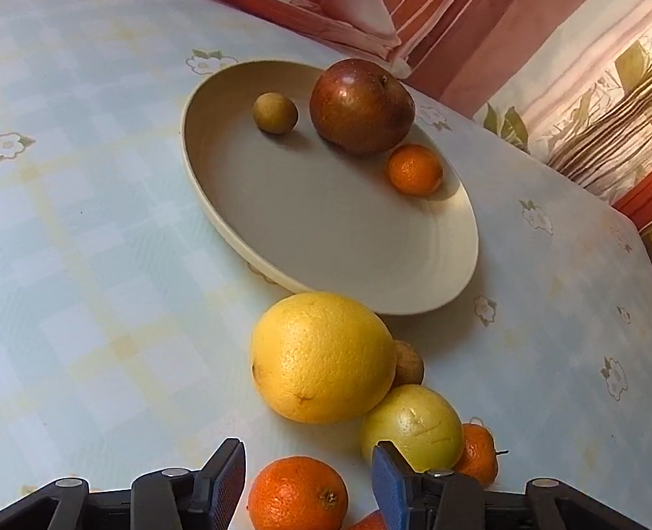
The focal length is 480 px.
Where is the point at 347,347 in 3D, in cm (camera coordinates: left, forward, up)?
(-0.8, 18.1, -3.1)

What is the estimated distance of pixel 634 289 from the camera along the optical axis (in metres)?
0.48

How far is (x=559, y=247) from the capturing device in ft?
1.39

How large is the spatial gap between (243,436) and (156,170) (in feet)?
0.49

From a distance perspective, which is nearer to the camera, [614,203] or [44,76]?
[44,76]

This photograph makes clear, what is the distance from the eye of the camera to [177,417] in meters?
0.19

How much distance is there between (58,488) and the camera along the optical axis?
0.270ft

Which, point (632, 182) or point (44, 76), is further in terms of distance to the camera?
point (632, 182)

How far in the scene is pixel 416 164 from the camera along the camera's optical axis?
31.4cm

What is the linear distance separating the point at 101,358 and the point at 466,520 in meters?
0.16

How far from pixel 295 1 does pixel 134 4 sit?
0.21 m

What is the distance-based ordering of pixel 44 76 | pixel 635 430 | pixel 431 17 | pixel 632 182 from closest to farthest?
pixel 44 76 < pixel 635 430 < pixel 431 17 < pixel 632 182

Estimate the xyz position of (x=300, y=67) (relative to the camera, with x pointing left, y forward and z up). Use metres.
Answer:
(0.017, 0.320, 0.139)

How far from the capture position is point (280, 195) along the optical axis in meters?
0.28

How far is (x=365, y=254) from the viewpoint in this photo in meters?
0.28

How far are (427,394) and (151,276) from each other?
0.14 metres

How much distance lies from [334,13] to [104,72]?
1.016ft

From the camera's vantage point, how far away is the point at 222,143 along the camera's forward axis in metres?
0.27

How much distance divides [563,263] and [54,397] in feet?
1.35

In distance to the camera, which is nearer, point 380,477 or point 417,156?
point 380,477

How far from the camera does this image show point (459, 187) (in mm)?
333

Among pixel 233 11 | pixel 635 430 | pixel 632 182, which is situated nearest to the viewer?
pixel 635 430

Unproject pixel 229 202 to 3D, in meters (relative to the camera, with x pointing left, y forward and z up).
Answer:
(0.051, 0.254, 0.034)
